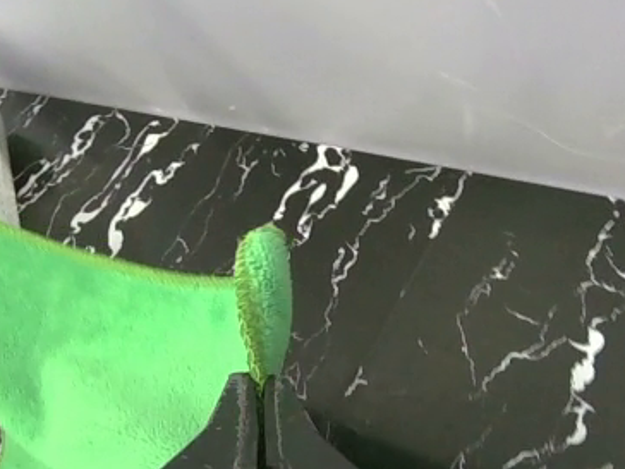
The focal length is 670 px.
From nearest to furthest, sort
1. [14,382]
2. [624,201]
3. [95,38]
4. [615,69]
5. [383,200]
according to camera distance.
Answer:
[14,382] < [615,69] < [624,201] < [383,200] < [95,38]

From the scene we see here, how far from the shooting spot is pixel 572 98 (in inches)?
11.70

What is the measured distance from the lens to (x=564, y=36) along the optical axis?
0.273m

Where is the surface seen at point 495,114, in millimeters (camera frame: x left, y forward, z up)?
(-86, 330, 56)

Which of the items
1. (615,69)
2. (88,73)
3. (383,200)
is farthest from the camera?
(88,73)

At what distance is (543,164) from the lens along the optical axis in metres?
0.340

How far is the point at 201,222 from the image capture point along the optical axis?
43.2 cm

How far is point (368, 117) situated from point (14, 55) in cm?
35.5

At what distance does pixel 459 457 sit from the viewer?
28.5 cm

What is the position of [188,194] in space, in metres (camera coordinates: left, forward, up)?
(0.084, 0.453, 0.026)

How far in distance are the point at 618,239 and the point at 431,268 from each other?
8.6 cm

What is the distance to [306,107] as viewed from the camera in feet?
1.341

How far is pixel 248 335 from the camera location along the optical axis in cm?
14.8

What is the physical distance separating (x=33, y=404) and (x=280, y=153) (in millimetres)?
241

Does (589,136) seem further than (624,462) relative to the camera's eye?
Yes

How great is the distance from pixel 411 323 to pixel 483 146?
98mm

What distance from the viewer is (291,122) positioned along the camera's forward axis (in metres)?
0.433

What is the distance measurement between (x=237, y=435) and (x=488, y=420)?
8.35 inches

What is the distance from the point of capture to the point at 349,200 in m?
0.394

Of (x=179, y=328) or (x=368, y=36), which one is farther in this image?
(x=368, y=36)

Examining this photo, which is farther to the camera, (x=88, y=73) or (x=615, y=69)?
(x=88, y=73)

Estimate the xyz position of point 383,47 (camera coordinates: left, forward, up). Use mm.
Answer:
(-33, 331, 88)

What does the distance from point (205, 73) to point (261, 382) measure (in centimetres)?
33.1
